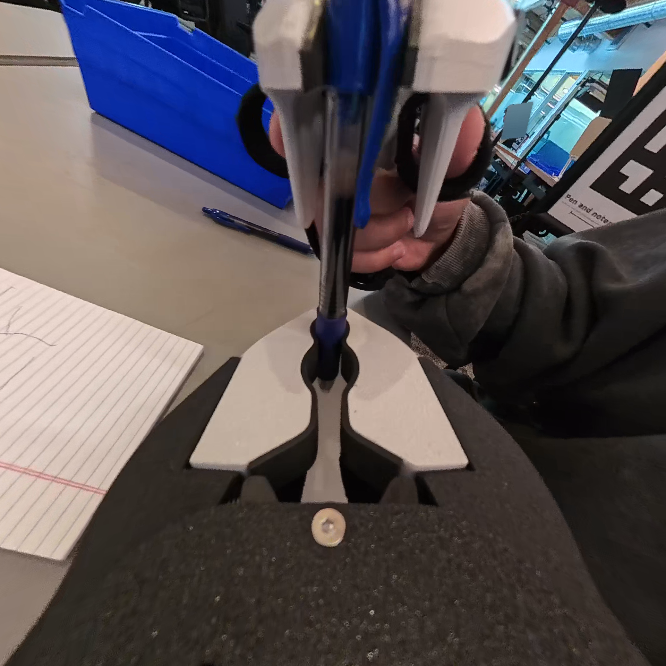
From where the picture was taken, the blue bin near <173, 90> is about 0.317 m away.
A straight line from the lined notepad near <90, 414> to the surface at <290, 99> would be 0.186 m long.
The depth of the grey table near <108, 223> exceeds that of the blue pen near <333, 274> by 0.169 m.
